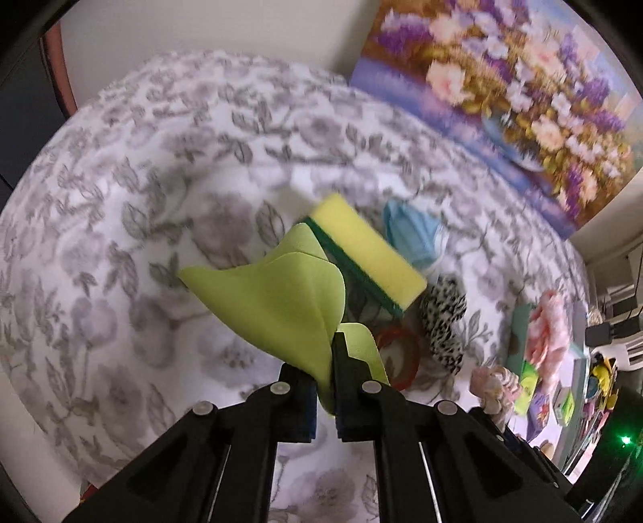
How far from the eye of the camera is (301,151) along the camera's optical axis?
261mm

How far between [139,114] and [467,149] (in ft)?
1.839

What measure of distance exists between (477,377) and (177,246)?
28.6cm

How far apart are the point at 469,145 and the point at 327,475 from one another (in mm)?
521

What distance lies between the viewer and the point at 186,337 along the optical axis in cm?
17.5

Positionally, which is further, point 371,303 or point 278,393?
point 371,303

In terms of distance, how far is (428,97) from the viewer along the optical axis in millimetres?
308

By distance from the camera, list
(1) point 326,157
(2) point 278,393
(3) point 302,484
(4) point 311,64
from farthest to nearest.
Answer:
(4) point 311,64 > (1) point 326,157 > (3) point 302,484 > (2) point 278,393

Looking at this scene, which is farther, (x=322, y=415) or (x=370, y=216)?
(x=370, y=216)

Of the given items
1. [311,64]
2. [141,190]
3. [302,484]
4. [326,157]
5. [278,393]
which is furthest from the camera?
[311,64]

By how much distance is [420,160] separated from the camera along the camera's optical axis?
0.303 meters

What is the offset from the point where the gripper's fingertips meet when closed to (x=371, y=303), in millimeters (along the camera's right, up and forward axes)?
(46, 10, 88)

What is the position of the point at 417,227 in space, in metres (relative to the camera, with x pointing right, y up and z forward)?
(0.085, 0.043, 0.203)

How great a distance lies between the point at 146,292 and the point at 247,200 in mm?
129

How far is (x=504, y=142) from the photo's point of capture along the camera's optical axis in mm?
302

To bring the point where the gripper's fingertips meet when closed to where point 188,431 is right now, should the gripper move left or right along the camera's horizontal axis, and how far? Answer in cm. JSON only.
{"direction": "left", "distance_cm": 3.8}

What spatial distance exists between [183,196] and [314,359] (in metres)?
0.212

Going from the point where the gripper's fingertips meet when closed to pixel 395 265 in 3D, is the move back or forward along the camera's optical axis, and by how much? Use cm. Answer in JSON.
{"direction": "forward", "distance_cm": 4.5}

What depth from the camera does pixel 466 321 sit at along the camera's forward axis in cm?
23.5

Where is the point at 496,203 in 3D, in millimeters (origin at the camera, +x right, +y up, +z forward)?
(290, 120, 319)

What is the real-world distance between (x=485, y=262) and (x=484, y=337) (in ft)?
0.323

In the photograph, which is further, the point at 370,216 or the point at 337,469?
the point at 370,216

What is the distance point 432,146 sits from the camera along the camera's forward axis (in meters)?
0.325

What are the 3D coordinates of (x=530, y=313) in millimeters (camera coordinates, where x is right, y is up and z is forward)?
(262, -46, 223)

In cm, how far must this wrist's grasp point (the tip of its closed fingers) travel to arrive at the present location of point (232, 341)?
8.9

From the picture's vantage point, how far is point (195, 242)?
201mm

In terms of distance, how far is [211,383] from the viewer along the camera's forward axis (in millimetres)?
168
